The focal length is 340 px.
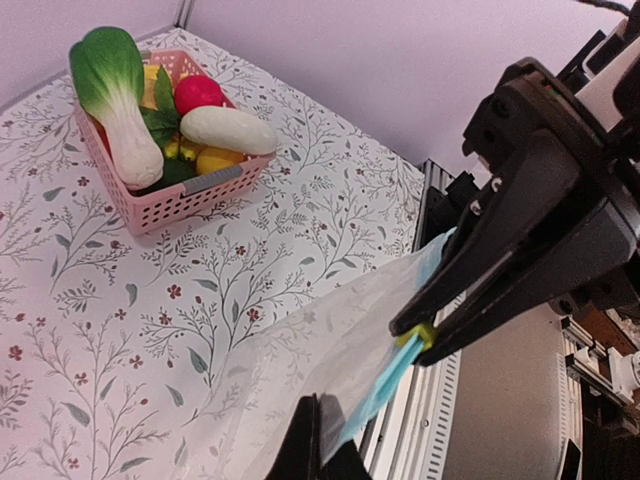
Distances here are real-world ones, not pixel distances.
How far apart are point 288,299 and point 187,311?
5.04 inches

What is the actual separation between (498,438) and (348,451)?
0.543 metres

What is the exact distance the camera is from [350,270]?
1.621 feet

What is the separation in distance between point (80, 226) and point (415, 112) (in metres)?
0.694

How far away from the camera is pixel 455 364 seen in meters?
0.479

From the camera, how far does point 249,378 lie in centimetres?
34.6

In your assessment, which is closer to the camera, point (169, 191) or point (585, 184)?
point (585, 184)

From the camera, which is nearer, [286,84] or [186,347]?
[186,347]

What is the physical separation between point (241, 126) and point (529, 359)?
670 millimetres

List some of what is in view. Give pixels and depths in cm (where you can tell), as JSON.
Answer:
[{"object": "zip-top bag", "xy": [300, 365]}, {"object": "pink basket", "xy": [190, 195], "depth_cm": 37.6}, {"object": "counter", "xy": [250, 255], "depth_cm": 43.5}]

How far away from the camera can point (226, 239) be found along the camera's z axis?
43.2 cm

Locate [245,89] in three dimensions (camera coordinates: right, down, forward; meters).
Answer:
(-0.144, -0.296, 0.639)

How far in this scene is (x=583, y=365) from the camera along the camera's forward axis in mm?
619

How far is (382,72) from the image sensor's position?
689 mm

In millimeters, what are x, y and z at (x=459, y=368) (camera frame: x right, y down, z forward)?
(225, 209, 478)

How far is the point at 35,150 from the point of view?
1.182ft

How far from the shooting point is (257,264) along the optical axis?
1.415 ft
